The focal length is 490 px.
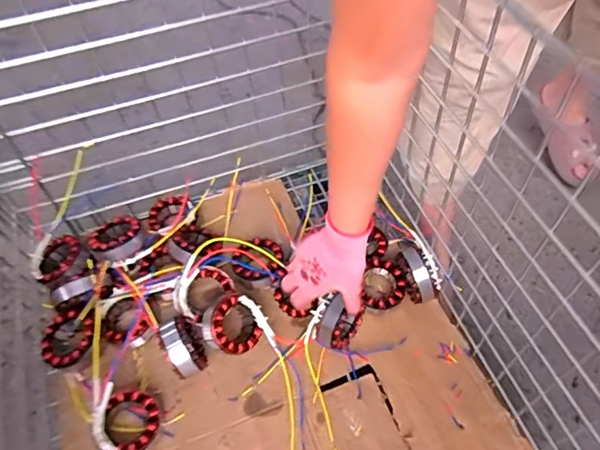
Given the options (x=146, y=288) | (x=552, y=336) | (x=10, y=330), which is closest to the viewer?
(x=552, y=336)

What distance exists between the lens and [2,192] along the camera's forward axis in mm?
756

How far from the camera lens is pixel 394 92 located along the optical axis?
38.9 centimetres

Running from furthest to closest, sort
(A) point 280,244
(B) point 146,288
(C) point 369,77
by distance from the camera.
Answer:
(A) point 280,244 > (B) point 146,288 > (C) point 369,77

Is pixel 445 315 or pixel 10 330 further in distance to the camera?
pixel 445 315

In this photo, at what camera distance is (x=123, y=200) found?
85.8 cm

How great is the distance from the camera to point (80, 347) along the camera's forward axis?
0.696 m

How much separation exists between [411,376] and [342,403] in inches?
4.37

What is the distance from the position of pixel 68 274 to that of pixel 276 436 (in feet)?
1.276

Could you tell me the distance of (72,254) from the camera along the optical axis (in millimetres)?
771

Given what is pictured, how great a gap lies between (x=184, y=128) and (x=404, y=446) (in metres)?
0.570

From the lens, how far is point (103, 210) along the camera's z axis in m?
0.869

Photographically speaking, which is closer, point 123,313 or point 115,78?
point 115,78

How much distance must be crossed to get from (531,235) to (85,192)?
2.199ft

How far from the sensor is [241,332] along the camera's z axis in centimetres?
76.0

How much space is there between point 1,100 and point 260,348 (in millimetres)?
482

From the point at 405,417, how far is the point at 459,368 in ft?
0.357

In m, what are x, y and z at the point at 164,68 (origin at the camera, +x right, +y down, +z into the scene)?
(-0.189, -0.220, 0.694)

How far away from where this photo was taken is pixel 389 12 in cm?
31.4

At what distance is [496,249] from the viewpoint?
54.8 cm

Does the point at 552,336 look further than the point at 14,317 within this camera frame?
No

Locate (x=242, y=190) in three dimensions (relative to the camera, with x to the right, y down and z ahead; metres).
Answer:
(-0.107, -0.065, 0.921)

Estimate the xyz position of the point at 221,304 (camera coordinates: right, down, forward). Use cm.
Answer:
(-11.2, 11.4, 70.5)
